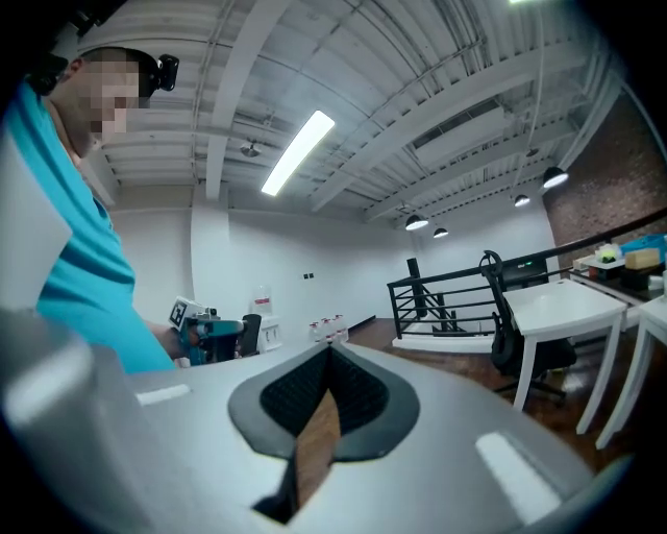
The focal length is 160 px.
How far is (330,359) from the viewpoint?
9.5cm
